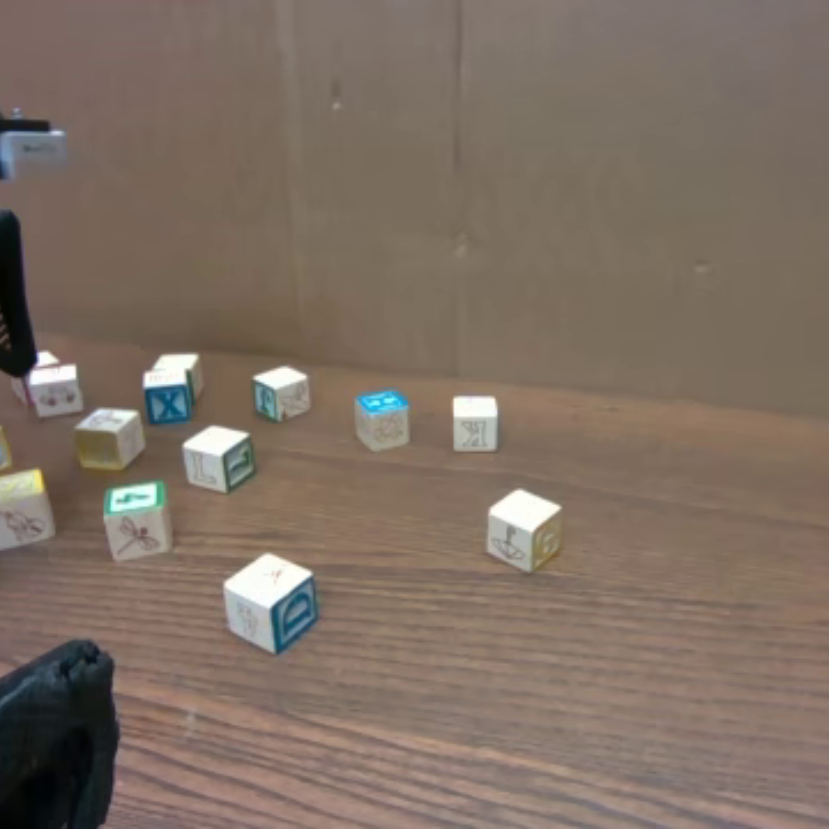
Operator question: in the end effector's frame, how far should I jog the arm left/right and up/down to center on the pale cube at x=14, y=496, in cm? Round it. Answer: 27 cm left, 14 cm down
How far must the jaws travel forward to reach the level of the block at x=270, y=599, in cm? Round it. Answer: 20 cm
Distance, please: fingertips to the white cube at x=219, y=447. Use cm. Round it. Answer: 41 cm
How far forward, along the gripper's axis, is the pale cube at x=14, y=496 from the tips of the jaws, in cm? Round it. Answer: 28 cm
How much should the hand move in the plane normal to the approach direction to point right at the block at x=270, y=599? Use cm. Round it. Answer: 11 cm left, 15 cm down
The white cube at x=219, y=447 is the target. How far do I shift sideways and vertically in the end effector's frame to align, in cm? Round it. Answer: 18 cm left, 14 cm down
